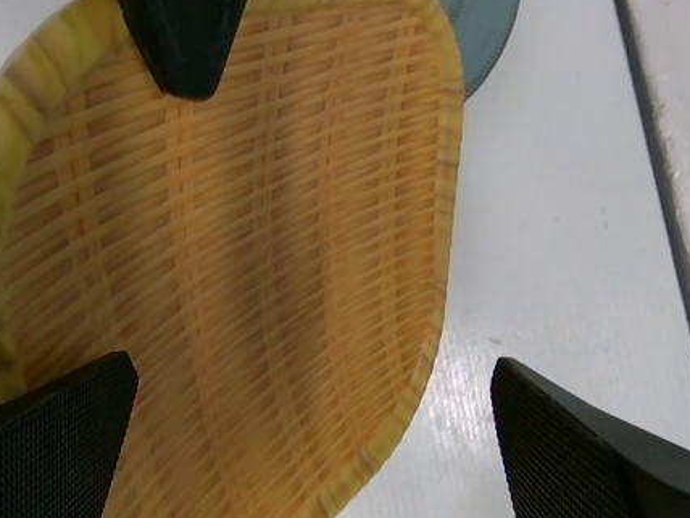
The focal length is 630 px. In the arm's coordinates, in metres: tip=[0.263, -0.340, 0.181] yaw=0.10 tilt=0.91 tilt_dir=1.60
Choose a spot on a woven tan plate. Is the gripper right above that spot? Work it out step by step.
Woven tan plate: pixel (249, 238)
Spot straight below the gripper: (301, 350)
Offset right in the image ≈ -0.016 m
Offset up in the image ≈ 0.034 m
Image right, in the arm's axes = (cos(yaw), sin(yaw)) = (cos(0.10), sin(0.10)) = (0.995, 0.100)
Image up, in the arm's axes = (-sin(yaw), cos(yaw)) = (-0.100, 0.995)
Move = offset right × image right + offset up × image up = -0.016 × (0.995, 0.100) + 0.034 × (-0.100, 0.995) = (-0.019, 0.032) m
New position = tip + move = (0.263, -0.340) + (-0.019, 0.032) = (0.244, -0.308) m
Length of the move = √((-0.019)² + 0.032²) = 0.037 m
Lined up (within 0.02 m)? 0.037 ≥ 0.02, so no
